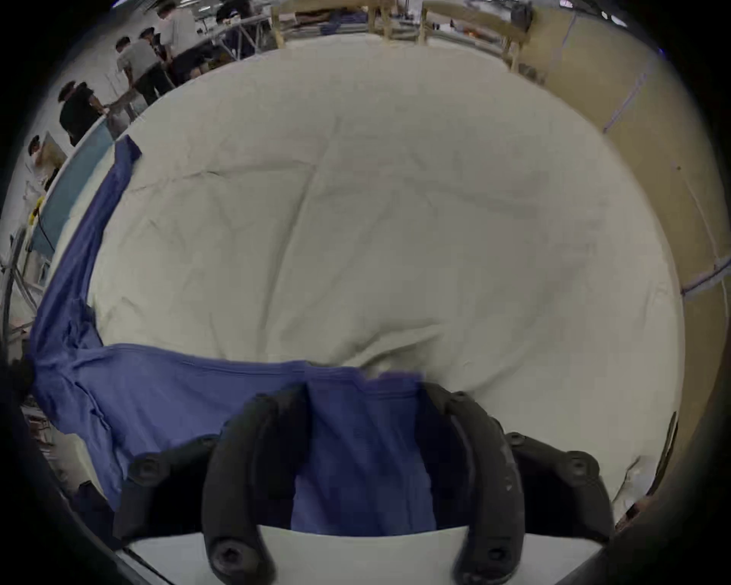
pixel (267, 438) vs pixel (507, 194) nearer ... pixel (267, 438)
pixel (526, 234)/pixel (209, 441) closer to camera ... pixel (209, 441)
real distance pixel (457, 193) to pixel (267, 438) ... 17.7 cm
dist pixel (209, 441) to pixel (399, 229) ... 15.0 cm
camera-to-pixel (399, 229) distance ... 12.5 cm
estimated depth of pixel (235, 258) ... 11.7 cm
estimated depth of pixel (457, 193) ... 13.5 cm
